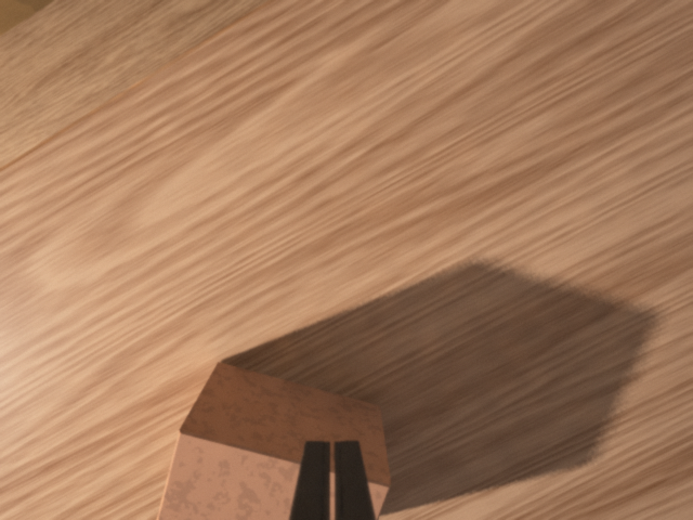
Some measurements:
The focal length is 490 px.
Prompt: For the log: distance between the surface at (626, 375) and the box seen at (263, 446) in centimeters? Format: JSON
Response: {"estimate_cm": 16.9}

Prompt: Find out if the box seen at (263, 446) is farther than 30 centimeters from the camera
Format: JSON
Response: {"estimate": false}

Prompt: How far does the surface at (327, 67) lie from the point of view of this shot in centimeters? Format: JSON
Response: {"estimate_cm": 19.8}

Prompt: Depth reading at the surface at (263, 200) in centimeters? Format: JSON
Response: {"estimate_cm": 21.0}

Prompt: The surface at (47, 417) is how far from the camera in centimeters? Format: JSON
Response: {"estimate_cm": 23.2}

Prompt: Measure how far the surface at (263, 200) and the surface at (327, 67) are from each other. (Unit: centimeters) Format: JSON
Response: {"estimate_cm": 6.0}

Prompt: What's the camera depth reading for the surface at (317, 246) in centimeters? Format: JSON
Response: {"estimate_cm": 21.4}

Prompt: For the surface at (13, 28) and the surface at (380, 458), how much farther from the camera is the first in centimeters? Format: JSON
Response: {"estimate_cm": 56.6}

